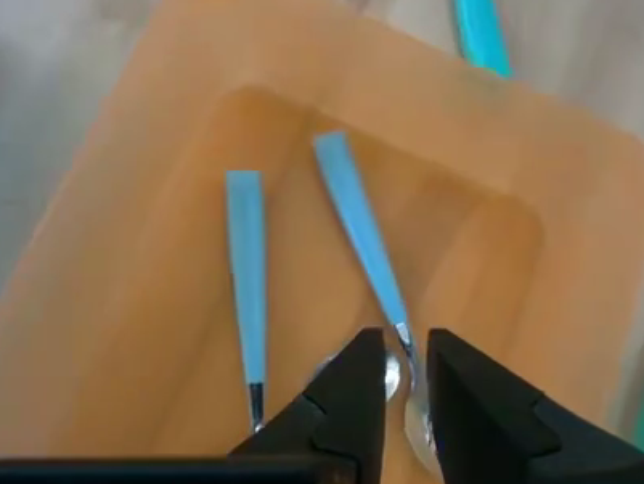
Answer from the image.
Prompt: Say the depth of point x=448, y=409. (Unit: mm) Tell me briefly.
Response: Somewhere near 87 millimeters.

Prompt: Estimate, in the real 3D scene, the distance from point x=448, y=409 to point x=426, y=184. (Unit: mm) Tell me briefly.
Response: Roughly 168 millimeters in a straight line.

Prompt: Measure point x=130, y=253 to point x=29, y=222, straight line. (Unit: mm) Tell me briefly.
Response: ~43 millimeters

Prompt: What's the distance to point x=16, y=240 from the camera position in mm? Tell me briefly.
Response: That's 224 millimeters.

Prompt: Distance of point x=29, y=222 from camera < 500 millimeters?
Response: yes

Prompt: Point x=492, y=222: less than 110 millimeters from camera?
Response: no

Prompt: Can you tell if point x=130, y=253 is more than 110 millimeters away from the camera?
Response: yes

